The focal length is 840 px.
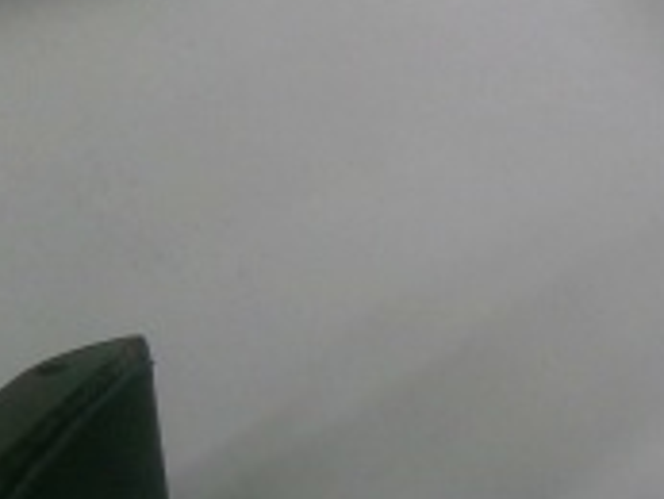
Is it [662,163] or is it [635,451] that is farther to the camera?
[662,163]

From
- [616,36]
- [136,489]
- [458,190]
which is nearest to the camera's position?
[136,489]

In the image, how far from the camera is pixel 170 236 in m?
0.14

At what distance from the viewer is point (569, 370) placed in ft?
0.46

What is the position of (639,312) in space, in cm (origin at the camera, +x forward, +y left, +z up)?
(14.6, -5.6, -1.1)

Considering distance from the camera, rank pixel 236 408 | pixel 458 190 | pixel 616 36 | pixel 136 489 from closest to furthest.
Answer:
pixel 136 489 < pixel 236 408 < pixel 458 190 < pixel 616 36

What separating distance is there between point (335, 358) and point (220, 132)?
0.153 ft

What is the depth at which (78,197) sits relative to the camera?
14.5cm

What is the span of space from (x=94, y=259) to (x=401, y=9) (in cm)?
7.9

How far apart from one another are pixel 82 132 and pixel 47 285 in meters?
0.03

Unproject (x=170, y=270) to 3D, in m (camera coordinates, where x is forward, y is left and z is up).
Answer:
(0.141, 0.025, -0.004)

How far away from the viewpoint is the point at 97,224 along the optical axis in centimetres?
14.4

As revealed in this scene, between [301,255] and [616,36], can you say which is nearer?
[301,255]

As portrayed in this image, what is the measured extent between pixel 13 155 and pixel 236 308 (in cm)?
4.5

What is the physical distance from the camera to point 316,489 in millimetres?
127

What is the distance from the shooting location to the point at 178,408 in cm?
13.1

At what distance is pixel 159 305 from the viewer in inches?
5.44

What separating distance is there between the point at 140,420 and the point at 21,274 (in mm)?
59

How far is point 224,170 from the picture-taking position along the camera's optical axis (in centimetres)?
15.1

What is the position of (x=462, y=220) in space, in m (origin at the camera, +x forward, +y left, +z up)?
(0.151, -0.024, 0.005)

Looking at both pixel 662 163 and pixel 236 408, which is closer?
pixel 236 408

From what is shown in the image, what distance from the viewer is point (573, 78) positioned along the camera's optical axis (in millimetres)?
170
